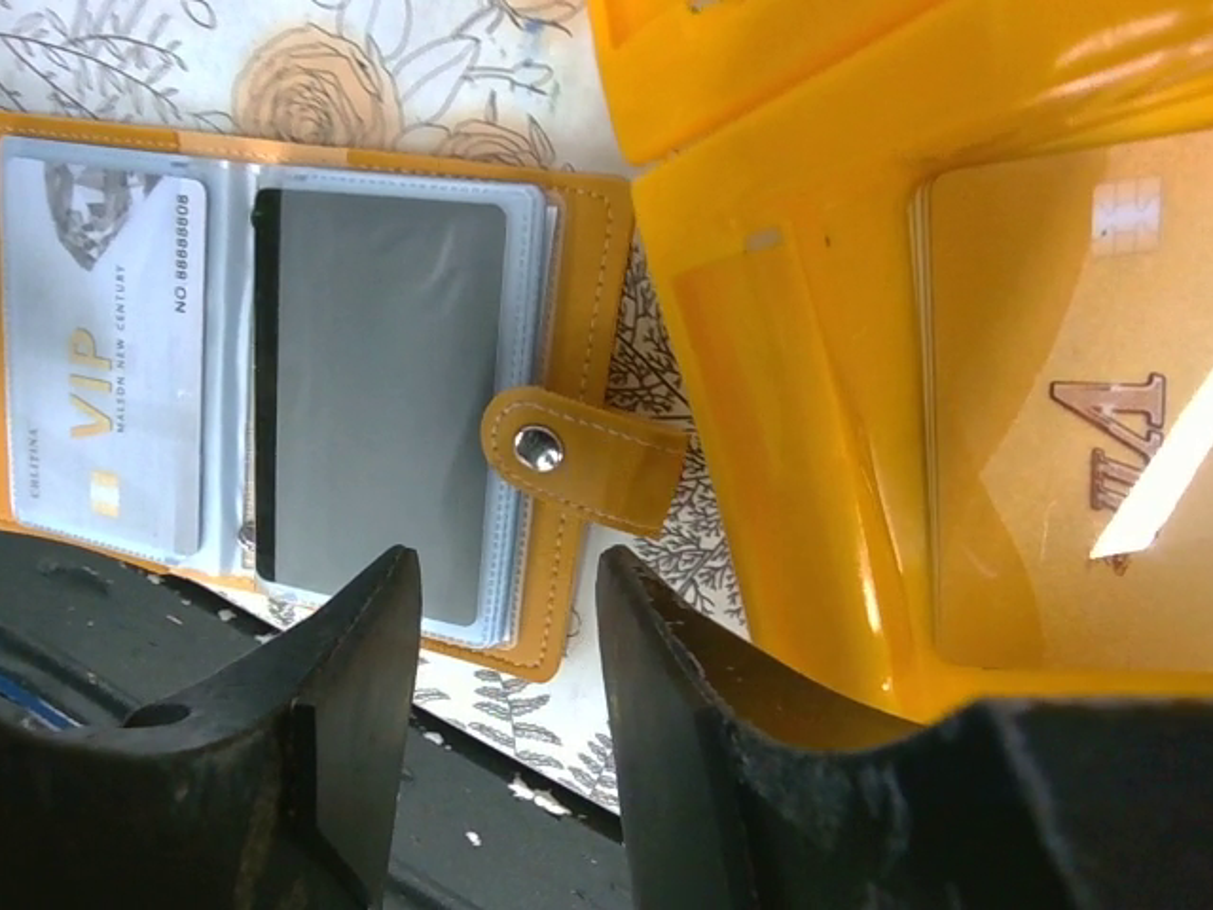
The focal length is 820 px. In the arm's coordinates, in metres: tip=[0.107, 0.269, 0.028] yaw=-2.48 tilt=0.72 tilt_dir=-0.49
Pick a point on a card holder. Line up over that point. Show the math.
Card holder: at (607, 484)
Where the gripper would land: (544, 531)
Gap right in the image ≈ 0.015 m
Gap up in the image ≈ 0.013 m
Image right, in the arm's axes = (cos(yaw), sin(yaw)) = (cos(-2.48), sin(-2.48)) = (-0.789, -0.614)
Image up, in the arm's axes = (-sin(yaw), cos(yaw)) = (0.614, -0.789)
Move = gap right × image right + gap up × image up = 0.015 × (-0.789, -0.614) + 0.013 × (0.614, -0.789) = (-0.004, -0.019) m
Target = tip + move = (0.107, 0.269) + (-0.004, -0.019) = (0.103, 0.250) m
Length of the move = √((-0.004)² + (-0.019)²) = 0.019 m
Lined up before moving (within 0.02 m)? 0.019 < 0.02, so yes
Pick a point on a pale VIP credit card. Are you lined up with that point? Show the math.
Pale VIP credit card: at (105, 226)
Where the gripper would land: (544, 531)
Gap right in the image ≈ -0.104 m
Gap up in the image ≈ 0.063 m
Image right, in the arm's axes = (cos(yaw), sin(yaw)) = (cos(-2.48), sin(-2.48)) = (-0.789, -0.614)
Image up, in the arm's axes = (-sin(yaw), cos(yaw)) = (0.614, -0.789)
Move = gap right × image right + gap up × image up = -0.104 × (-0.789, -0.614) + 0.063 × (0.614, -0.789) = (0.121, 0.014) m
Target = tip + move = (0.107, 0.269) + (0.121, 0.014) = (0.228, 0.283) m
Length of the move = √(0.121² + 0.014²) = 0.122 m
Lined up (within 0.02 m)? 0.122 ≥ 0.02, so no
